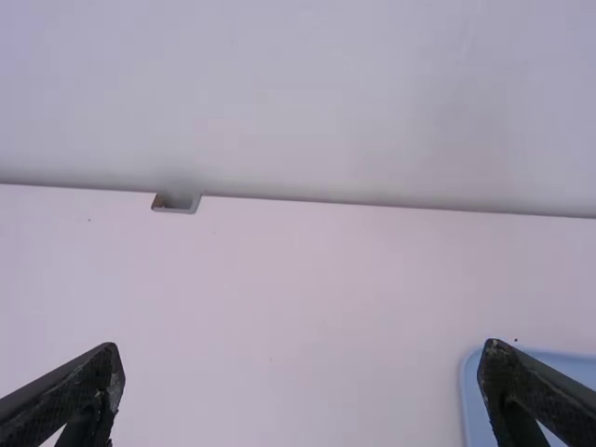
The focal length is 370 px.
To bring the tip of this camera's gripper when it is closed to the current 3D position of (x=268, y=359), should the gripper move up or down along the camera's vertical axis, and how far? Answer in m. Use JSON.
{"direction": "down", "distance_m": 0.099}

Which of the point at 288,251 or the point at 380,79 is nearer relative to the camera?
the point at 380,79

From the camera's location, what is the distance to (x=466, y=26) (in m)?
0.306

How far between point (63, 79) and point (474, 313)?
1.692ft

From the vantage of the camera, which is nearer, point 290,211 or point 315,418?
point 315,418

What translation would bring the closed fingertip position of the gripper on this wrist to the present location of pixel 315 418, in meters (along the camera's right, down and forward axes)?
(0.014, 0.142, 0.242)

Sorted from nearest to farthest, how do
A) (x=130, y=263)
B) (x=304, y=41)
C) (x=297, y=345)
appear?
(x=304, y=41) < (x=297, y=345) < (x=130, y=263)

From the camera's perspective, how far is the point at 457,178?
449mm

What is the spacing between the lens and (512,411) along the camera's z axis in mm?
82

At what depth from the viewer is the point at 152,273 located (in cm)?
43.5

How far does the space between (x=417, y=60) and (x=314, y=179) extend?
19.4cm

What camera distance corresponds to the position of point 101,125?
45.1 centimetres

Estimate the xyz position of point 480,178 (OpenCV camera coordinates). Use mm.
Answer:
(222, -61, 444)

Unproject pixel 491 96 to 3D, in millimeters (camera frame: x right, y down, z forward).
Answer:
(189, -129, 356)

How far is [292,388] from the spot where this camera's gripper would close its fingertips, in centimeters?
28.5

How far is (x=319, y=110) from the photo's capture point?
1.294 ft

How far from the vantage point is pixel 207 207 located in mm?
490

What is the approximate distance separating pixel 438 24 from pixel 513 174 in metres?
0.217

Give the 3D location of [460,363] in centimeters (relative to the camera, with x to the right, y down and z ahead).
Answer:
(15.9, 13.4, 35.7)

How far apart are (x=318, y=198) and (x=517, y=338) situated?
0.287 meters

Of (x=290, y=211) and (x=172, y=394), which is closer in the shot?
(x=172, y=394)

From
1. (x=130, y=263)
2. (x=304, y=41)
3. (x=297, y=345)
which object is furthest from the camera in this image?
(x=130, y=263)

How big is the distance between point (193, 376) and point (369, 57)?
0.354 meters

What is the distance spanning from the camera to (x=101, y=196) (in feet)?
1.678

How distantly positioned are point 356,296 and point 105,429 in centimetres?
33.7

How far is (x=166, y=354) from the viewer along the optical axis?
37.9 cm

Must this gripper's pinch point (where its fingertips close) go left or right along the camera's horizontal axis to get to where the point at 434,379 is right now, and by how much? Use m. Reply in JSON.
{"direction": "right", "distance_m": 0.130}
